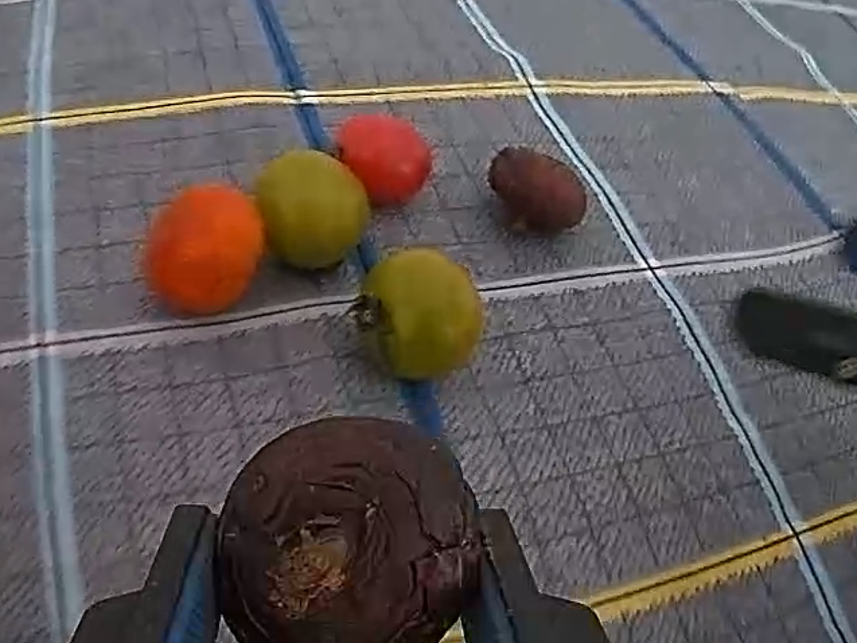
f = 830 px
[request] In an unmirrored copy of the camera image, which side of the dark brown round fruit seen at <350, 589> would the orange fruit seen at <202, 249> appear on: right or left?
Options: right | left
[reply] left
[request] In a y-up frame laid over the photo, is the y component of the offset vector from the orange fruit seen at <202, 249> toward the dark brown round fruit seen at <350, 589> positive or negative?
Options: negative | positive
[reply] negative
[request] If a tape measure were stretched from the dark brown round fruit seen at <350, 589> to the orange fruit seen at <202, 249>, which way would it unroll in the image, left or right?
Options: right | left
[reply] left
